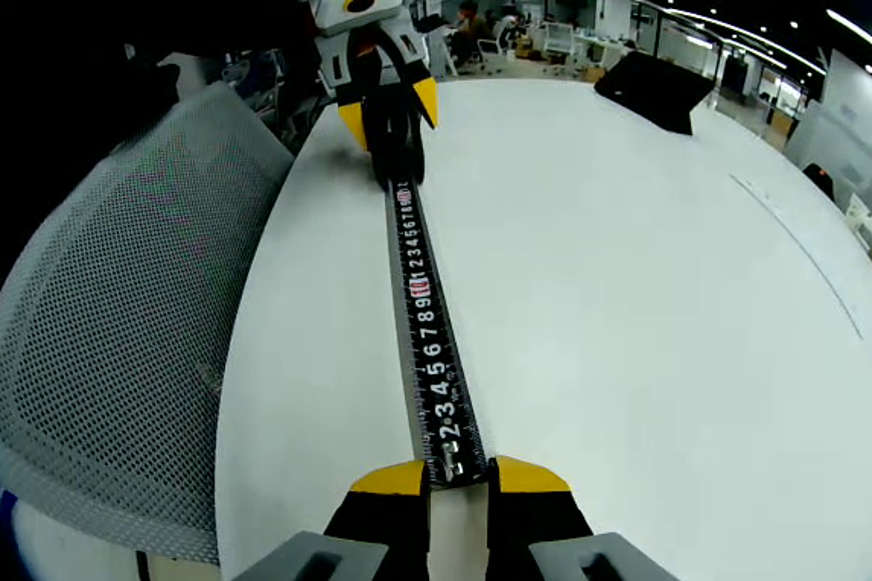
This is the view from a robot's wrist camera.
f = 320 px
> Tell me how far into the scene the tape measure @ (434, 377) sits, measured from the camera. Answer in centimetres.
Roughly 14.3 cm from the viewpoint.
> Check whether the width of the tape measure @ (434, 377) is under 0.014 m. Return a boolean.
False
